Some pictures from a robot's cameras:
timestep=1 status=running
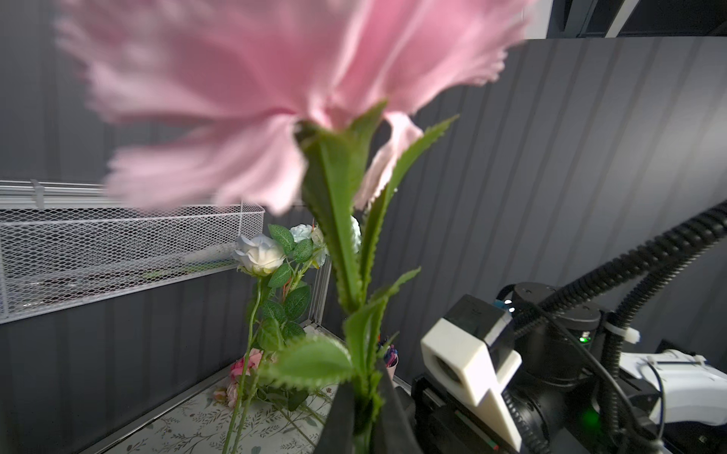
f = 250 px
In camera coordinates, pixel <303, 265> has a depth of 39.6 cm.
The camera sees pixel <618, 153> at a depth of 53.6 cm.
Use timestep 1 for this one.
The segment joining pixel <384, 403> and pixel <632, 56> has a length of 78.6 cm.
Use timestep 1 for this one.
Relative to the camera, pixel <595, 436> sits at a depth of 19.3 cm.
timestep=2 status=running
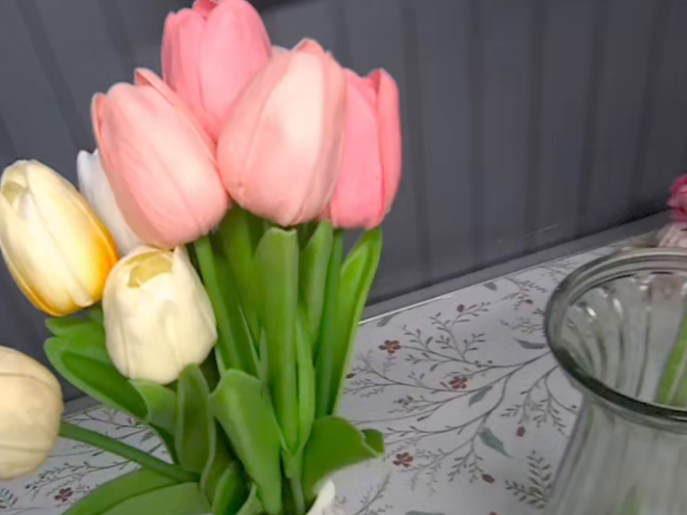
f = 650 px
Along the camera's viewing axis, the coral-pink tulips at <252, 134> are 17.2 cm out.
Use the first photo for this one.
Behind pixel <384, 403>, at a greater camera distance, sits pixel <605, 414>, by 11.6 cm.
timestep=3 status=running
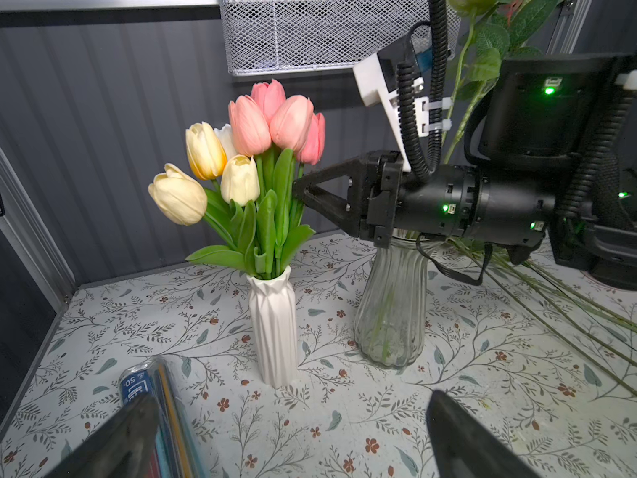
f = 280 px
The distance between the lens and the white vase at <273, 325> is 32.7 cm.
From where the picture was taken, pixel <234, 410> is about 36.8 cm away.
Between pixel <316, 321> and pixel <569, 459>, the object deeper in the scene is pixel <316, 321>.
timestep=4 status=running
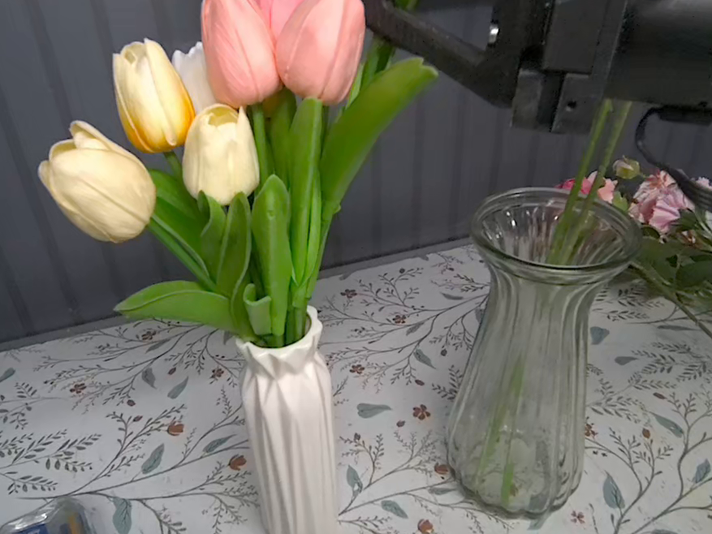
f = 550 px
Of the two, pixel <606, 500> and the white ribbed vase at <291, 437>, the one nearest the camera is the white ribbed vase at <291, 437>.
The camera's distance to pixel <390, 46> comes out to 24.7 cm.
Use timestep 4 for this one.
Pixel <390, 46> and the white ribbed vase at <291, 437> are 21.2 cm apart.
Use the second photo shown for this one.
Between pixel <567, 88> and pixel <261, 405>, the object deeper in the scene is pixel <567, 88>.
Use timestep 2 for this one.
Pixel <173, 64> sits 19.3 cm from the camera.
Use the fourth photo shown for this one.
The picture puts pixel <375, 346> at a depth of 58.2 cm.
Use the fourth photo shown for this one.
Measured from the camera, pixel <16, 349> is 58.6 cm away.
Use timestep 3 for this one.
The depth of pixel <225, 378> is 40.4 cm.
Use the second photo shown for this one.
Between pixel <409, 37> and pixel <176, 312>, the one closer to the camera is pixel <176, 312>.
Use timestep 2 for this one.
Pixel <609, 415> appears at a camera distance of 27.6 cm.
